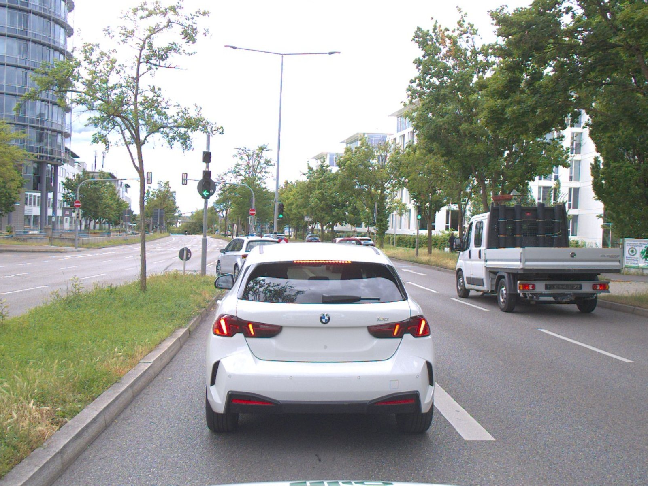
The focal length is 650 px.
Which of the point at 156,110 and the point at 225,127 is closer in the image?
the point at 156,110

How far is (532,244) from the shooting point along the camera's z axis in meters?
14.8

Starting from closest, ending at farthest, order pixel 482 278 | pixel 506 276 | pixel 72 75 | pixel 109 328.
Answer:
1. pixel 109 328
2. pixel 72 75
3. pixel 506 276
4. pixel 482 278

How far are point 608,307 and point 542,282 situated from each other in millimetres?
1809

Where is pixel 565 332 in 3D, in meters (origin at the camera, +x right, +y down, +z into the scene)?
(4.10, 1.45, 11.24)

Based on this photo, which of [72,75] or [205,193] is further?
[205,193]

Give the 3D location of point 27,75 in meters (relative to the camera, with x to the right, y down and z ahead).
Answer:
(-5.95, -3.19, 12.95)

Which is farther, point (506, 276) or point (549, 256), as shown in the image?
point (506, 276)

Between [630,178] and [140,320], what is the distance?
2559 centimetres

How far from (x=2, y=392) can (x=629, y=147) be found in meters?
30.7

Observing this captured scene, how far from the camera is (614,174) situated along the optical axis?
30899 millimetres

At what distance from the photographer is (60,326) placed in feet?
30.3

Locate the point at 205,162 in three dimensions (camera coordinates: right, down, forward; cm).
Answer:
(-371, -240, 2041)

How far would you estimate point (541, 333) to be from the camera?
11057 millimetres

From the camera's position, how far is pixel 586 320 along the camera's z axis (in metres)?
13.0

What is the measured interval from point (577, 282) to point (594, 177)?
64.1ft

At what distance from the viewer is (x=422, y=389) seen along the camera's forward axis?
4.63m

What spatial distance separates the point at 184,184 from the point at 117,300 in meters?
44.6

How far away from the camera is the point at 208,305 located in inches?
522

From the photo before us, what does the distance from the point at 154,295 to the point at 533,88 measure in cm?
1175

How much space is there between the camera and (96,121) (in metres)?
14.4

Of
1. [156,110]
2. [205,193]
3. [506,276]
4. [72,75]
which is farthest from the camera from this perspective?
[205,193]

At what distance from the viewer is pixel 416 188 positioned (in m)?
38.6
